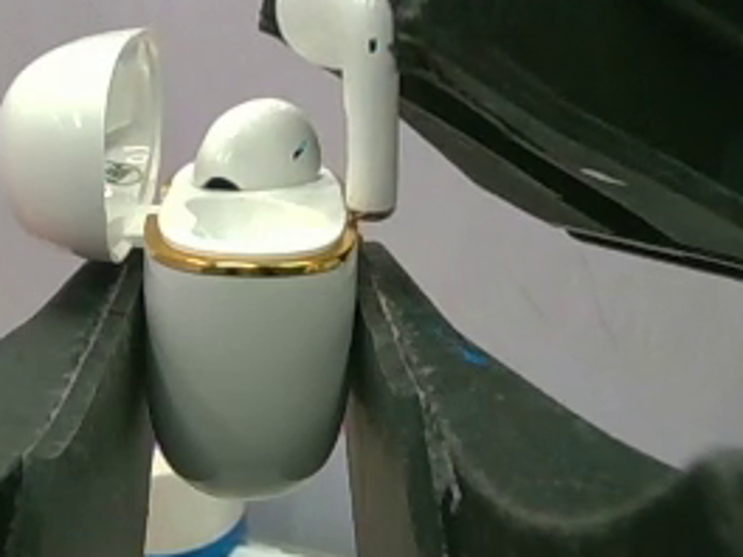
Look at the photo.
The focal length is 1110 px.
Query: More than 0.03 m wide: is that true of the earbud @ (263, 144)? Reply YES or NO.
Result: NO.
Query: What is the true 3D distance from the earbud @ (263, 144) to the charging case @ (249, 271)? A rough figure will do.
Result: 0.02 m.
Query: What is the depth value of the charging case @ (249, 271)? A rough figure will do.
Result: 0.11 m.
Query: Report the depth value at the earbud @ (263, 144). A rough figure will do.
Result: 0.12 m.
